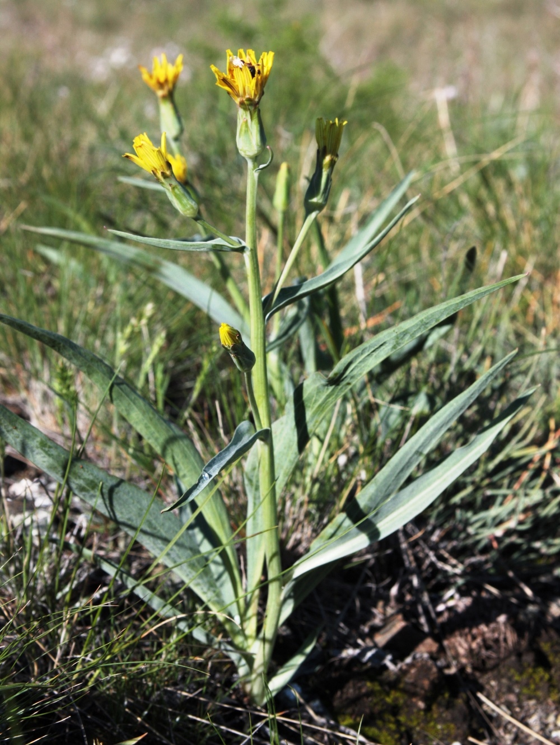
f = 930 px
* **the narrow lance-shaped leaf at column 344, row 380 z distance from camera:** 33 centimeters.
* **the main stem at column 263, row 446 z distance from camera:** 33 centimeters.
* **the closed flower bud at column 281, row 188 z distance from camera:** 40 centimeters.
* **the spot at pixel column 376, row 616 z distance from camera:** 44 centimeters.
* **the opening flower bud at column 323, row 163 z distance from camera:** 33 centimeters.
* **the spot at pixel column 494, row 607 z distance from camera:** 45 centimeters.
